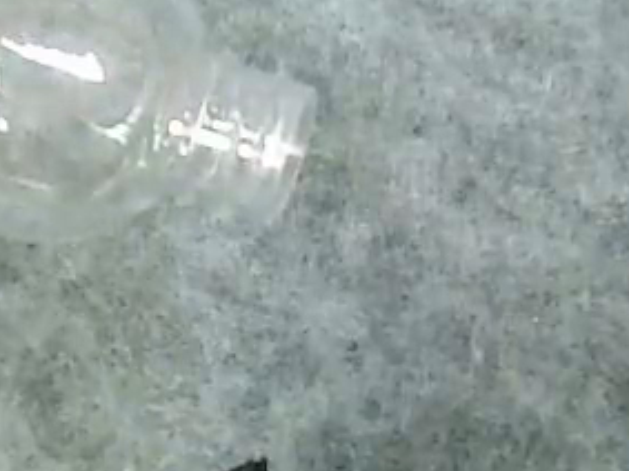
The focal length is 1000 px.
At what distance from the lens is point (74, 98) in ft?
0.507

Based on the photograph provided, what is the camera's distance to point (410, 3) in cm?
15.8

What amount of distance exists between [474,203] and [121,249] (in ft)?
0.174

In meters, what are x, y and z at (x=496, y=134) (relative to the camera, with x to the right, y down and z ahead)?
(0.028, -0.015, 0.153)

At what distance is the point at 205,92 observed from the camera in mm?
155

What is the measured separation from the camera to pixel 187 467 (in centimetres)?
14.3

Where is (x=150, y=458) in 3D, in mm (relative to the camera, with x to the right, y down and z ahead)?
(-24, 32, 143)

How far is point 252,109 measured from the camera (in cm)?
15.4

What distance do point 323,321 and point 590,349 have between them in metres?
0.040

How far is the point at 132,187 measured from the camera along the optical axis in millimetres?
152

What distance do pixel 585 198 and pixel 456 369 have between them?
33 millimetres

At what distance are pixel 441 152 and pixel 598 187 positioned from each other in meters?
0.025

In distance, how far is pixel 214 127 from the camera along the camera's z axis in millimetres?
153

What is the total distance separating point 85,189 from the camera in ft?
0.498

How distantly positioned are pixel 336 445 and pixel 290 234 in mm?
32

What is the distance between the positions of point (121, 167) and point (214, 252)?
1.9cm

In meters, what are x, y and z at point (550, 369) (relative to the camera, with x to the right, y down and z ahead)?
(0.035, 0.020, 0.146)

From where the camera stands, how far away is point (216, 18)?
158 millimetres
